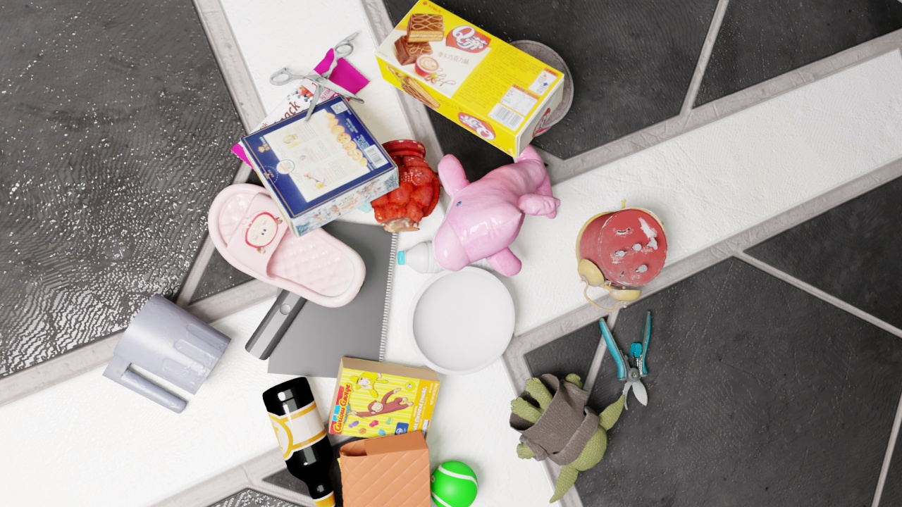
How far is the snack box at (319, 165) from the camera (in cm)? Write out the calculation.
Edge pixels: (266, 188), (373, 135)
Real size parallel to the image plane ≈ 14.8 cm
Size in pixels = √((373 - 266)² + (188 - 135)²) = 119 px
Focal length ≈ 650 px
Depth = focal length × real size / size in pixels = 650 × 14.8 / 119 = 80.8 cm
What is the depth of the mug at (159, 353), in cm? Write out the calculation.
Edge pixels: (190, 313), (140, 394)
Real size parallel to the image plane ≈ 11.5 cm
Size in pixels = √((190 - 140)² + (394 - 313)²) = 95 px
Depth = focal length × real size / size in pixels = 650 × 11.5 / 95 = 78.7 cm
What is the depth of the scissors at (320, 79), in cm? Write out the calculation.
Edge pixels: (259, 125), (362, 100)
Real size parallel to the image plane ≈ 13.8 cm
Size in pixels = √((362 - 259)² + (125 - 100)²) = 106 px
Depth = focal length × real size / size in pixels = 650 × 13.8 / 106 = 84.6 cm
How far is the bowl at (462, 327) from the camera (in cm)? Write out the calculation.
Edge pixels: (465, 267), (465, 374)
Real size parallel to the image plane ≈ 14.6 cm
Size in pixels = 374 - 267 = 107 px
Depth = focal length × real size / size in pixels = 650 × 14.6 / 107 = 88.7 cm
